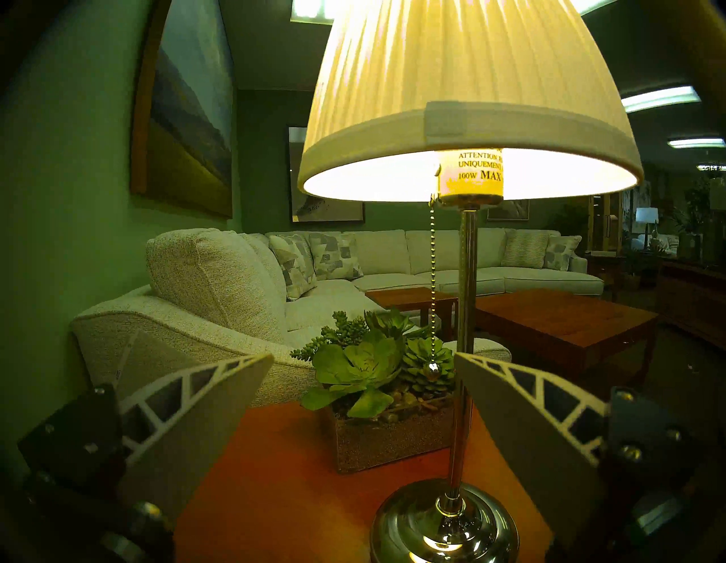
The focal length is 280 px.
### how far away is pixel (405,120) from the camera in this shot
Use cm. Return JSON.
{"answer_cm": 9.2}

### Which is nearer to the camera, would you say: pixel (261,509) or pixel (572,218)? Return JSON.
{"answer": "pixel (261,509)"}

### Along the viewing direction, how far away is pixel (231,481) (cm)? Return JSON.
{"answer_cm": 32.1}

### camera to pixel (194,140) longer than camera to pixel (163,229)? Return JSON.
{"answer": true}

